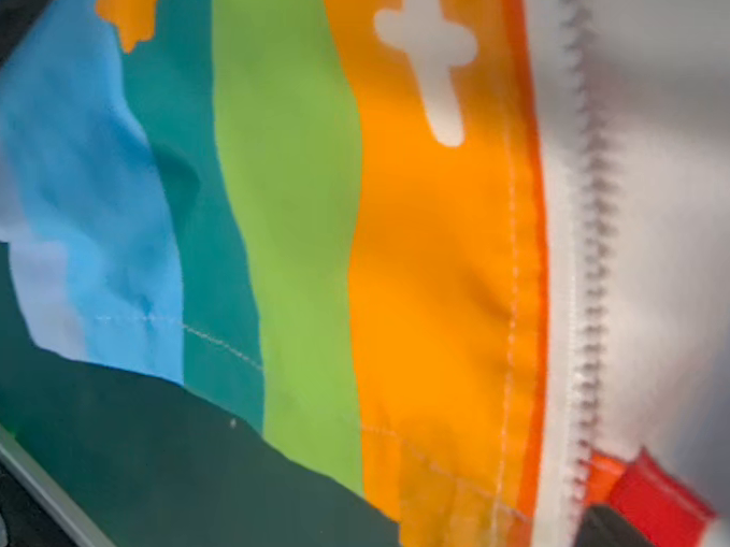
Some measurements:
Prompt: What's the depth of pixel (x=668, y=378) in this frame, in cm? Just the number.
Response: 13.5

Prompt: What's the distance to the zipper seen at (x=578, y=215) from the camera position, in cm? Just the number.
Response: 12.6

Prompt: What distance separates the zipper seen at (x=578, y=215) from pixel (x=154, y=228), in cm? Just the number.
Response: 11.3

Prompt: How far off is pixel (x=109, y=427) from whoever took this picture, in cm? Just the number.
Response: 27.9

Prompt: Please give distance of pixel (x=66, y=521) from pixel (x=66, y=520). Use cm. Just the number.
Response: 0.1

